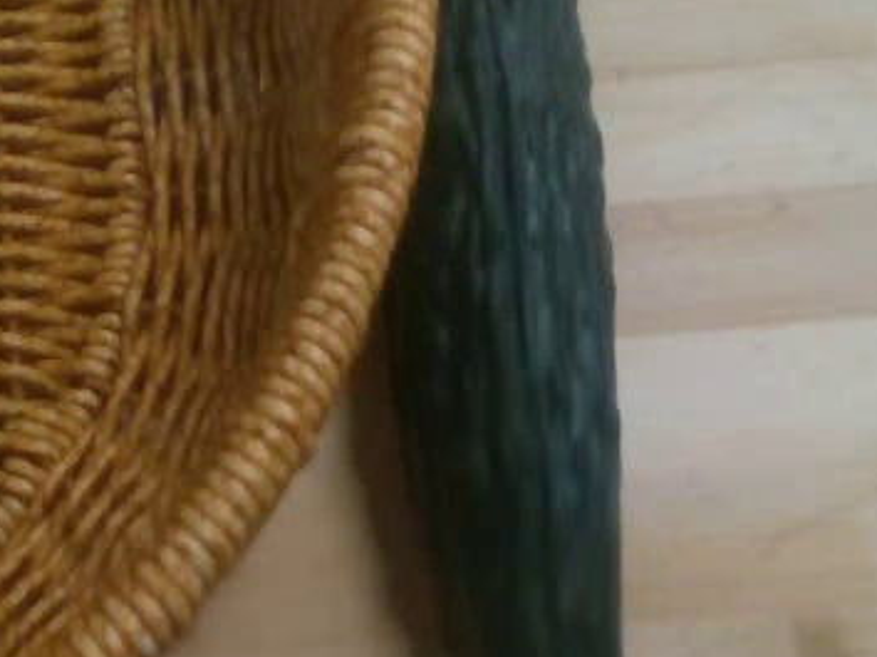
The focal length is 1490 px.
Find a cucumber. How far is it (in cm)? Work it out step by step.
Pixel: (533, 504)
Edge pixels: (410, 483), (617, 466)
Apparent size = sqrt((617 - 410)**2 + (483 - 466)**2) = 208 px
Real size ~ 3.1 cm
Distance from the camera = focal length * real size / apparent size = 1490 * 3.1 / 208 = 22.2 cm
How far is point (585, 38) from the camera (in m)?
0.264
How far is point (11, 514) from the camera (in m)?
0.240
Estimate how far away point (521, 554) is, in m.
0.217
